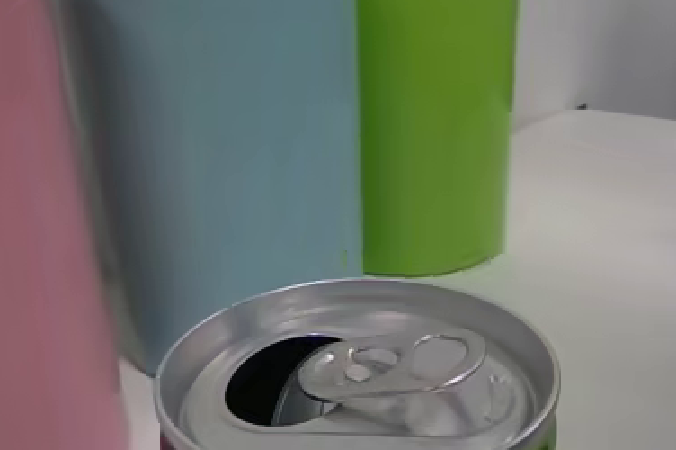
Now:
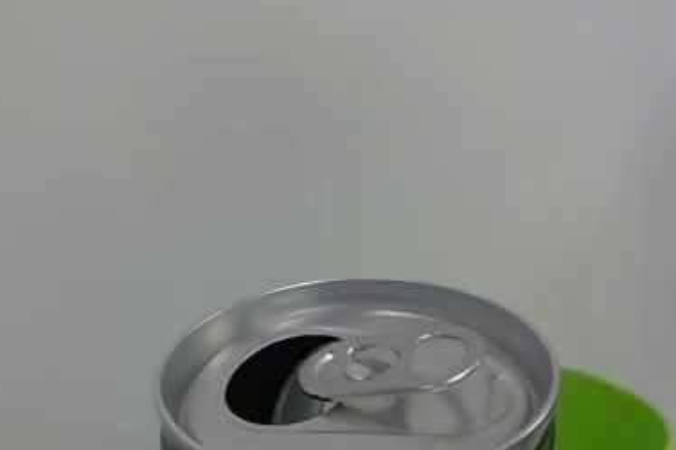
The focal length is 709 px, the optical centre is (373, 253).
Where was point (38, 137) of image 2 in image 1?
out of view
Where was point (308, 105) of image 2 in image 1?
out of view
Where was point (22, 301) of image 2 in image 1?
out of view
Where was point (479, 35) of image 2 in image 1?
out of view
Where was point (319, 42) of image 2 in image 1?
out of view
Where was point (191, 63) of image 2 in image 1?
out of view
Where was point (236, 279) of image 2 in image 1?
out of view
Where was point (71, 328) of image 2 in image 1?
out of view
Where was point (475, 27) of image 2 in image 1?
out of view
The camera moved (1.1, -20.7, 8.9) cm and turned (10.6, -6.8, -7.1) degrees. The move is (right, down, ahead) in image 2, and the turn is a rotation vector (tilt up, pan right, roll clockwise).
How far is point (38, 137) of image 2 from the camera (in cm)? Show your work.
In image 1: out of view, so can't triangulate
Depth by eye ≈ 34.4 cm
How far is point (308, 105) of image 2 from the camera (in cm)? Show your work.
In image 1: out of view, so can't triangulate
Depth by eye ≈ 43.0 cm
